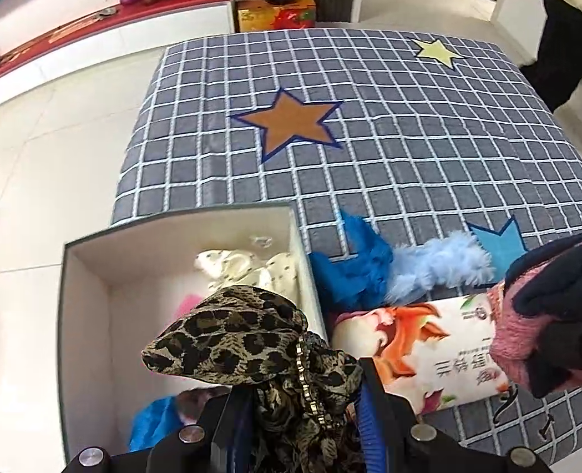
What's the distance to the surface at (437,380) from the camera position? 23.0 cm from the camera.
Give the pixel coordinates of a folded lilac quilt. No folded lilac quilt in view, so I can't say.
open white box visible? Yes
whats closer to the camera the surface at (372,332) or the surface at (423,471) The surface at (423,471) is the nearer one.
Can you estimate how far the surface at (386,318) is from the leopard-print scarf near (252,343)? Roughly 18.8 cm.
